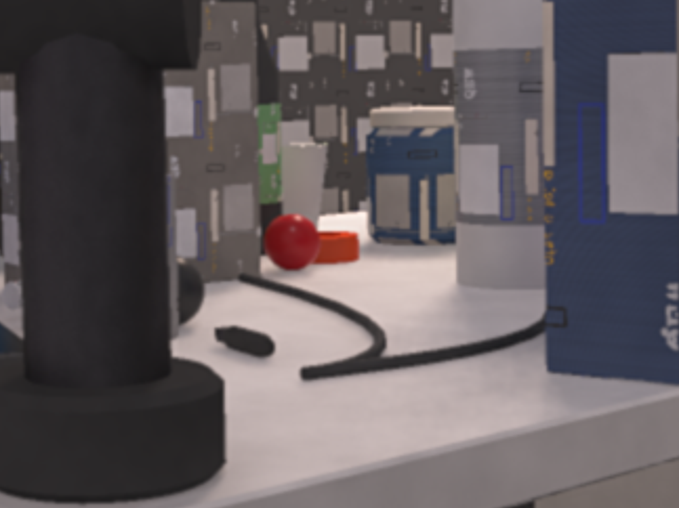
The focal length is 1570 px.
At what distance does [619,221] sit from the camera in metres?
0.69

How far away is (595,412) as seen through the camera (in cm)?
64.5

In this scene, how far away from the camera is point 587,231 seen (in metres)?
0.70

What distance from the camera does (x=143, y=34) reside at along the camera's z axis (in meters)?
0.50

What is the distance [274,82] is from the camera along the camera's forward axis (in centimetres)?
118.8

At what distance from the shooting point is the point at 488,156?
988 mm

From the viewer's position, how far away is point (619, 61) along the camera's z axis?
687 mm

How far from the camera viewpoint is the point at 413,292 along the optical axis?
3.230 ft
